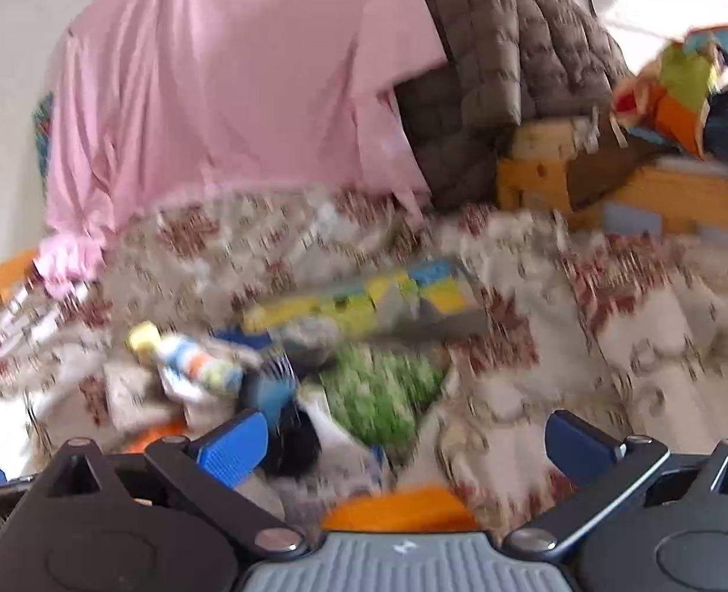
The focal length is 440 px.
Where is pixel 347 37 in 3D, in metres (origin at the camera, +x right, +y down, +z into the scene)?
(-0.067, -0.769, 1.139)

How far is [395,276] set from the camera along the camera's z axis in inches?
28.68

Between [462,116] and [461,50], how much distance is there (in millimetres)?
155

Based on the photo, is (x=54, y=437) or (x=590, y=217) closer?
(x=54, y=437)

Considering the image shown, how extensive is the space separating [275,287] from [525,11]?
2.741 ft

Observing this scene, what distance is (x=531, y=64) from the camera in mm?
814

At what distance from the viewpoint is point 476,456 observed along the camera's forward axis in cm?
33.0

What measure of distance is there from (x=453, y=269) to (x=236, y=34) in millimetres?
1011

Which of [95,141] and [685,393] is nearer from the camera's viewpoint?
[685,393]

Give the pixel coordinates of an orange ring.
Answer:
[401, 508]

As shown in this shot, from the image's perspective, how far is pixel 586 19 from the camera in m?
0.824

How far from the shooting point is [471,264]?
664 millimetres

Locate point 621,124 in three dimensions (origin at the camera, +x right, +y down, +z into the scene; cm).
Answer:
(34.1, -23.7, 48.1)

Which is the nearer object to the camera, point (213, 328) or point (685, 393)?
point (685, 393)

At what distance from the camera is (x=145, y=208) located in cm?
99.1

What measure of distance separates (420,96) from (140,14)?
96.6 cm

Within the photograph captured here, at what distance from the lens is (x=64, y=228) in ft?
3.633

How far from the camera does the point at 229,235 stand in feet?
2.840
